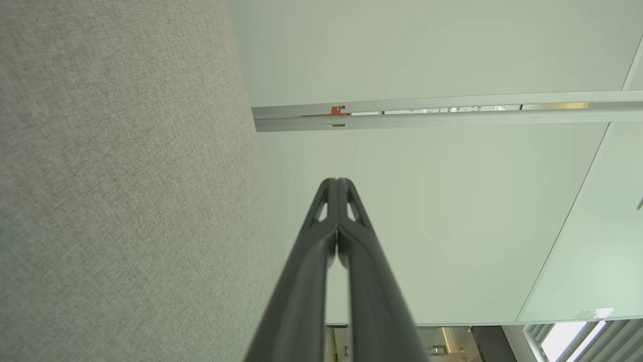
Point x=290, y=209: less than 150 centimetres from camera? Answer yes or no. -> Yes
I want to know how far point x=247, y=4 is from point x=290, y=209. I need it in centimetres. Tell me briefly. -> The estimated distance from point x=290, y=209 to point x=247, y=4 is 58.5 centimetres.
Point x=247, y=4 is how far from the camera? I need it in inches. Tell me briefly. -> The distance from the camera to point x=247, y=4 is 23.6 inches.
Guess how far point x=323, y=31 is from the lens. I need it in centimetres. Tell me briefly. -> The camera sees point x=323, y=31 at a depth of 62.0 centimetres.
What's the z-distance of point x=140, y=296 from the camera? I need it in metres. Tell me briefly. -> In this image, the depth of point x=140, y=296 is roughly 0.187 metres.
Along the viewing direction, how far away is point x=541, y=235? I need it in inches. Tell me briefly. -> Measured from the camera, point x=541, y=235 is 35.4 inches away.
